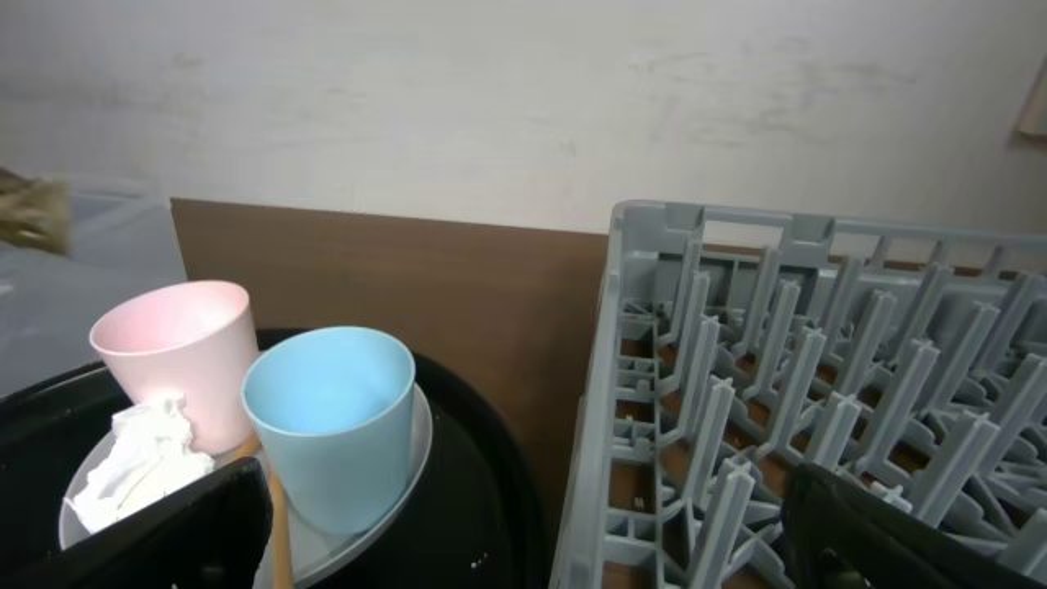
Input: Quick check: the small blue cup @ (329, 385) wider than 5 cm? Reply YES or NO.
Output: YES
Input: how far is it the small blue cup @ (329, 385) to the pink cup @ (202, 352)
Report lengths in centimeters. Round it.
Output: around 7 cm
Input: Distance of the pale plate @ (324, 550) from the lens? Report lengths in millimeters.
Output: around 257 mm
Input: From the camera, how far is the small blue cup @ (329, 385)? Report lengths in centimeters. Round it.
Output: around 28 cm
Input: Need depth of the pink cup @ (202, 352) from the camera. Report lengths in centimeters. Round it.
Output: around 27 cm
